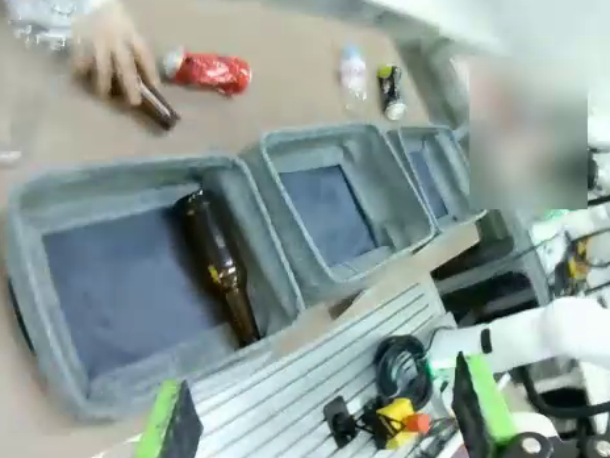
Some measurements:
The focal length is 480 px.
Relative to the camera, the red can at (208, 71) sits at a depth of 634 mm.
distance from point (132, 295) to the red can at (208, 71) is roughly 330 mm
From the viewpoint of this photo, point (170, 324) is 503 mm away.
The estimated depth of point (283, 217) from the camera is 581 mm.
